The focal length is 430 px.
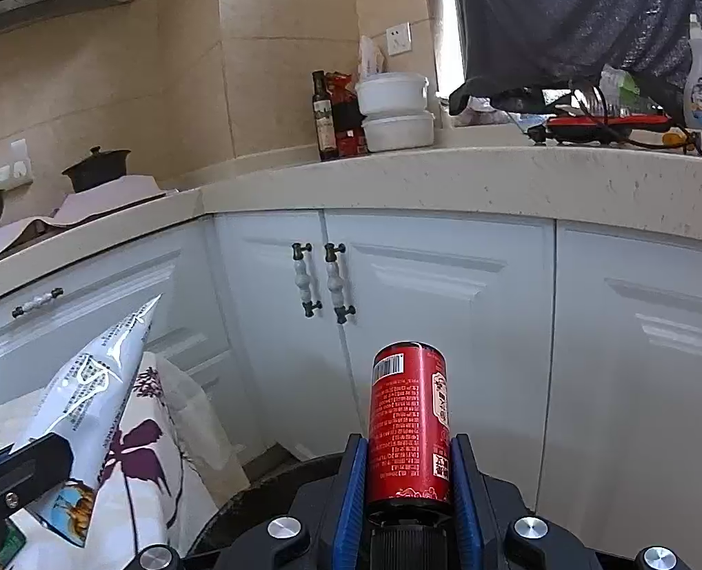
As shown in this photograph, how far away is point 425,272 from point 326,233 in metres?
0.178

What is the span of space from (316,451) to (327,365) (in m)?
0.291

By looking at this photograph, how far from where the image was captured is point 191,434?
55.4 centimetres

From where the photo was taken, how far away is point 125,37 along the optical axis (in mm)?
1118

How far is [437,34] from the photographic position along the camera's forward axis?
986 mm

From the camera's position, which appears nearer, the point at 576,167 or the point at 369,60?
the point at 576,167

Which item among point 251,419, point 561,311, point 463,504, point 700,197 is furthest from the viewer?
point 251,419

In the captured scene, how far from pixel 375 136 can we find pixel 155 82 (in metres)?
0.835

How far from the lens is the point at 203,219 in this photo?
0.881 metres

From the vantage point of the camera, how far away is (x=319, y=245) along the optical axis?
62.1cm

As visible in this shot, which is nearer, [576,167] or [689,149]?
[576,167]

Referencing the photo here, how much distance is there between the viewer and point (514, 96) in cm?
84.0

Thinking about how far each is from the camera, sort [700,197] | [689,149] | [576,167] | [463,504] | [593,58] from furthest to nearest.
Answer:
[593,58], [689,149], [576,167], [700,197], [463,504]

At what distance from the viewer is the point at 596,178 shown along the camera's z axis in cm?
28.0

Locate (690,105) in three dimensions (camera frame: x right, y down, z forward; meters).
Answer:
(0.636, -0.387, 0.582)

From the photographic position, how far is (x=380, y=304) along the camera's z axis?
568 mm

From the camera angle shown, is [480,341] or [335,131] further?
[335,131]

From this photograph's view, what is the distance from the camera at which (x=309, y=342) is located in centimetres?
74.1

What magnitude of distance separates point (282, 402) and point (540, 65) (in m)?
0.980

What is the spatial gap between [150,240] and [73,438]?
29.95 inches

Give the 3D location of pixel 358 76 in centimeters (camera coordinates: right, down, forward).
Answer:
(0.3, -57.8, 107.6)

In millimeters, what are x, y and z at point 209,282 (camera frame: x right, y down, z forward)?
(-315, -11, 916)

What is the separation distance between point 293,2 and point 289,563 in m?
1.249
